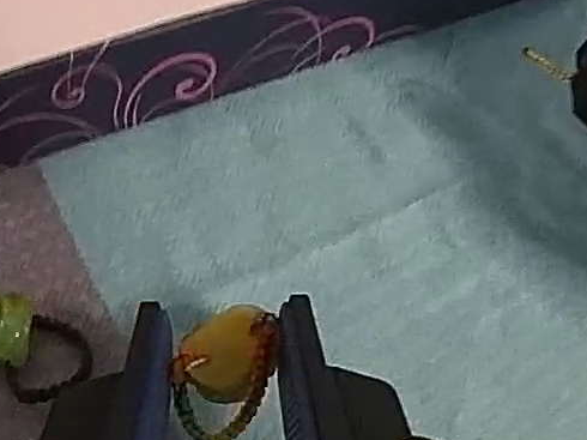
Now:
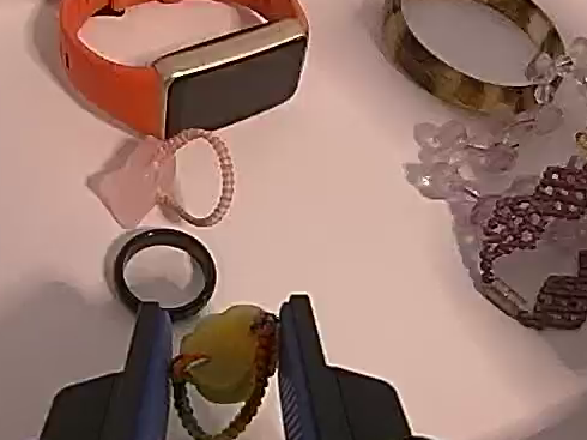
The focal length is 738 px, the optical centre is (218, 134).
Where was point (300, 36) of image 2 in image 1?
out of view
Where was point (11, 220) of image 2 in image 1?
out of view
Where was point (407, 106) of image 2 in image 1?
out of view
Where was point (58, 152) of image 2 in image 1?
out of view
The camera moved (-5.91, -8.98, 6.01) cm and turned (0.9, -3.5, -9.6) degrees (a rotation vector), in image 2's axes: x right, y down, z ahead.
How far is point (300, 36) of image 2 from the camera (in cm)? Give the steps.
Same point in image 1: out of view, so can't triangulate
Depth by eye ≈ 18.3 cm
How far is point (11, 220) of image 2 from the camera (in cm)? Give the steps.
Same point in image 1: out of view, so can't triangulate
Depth by eye ≈ 16.4 cm
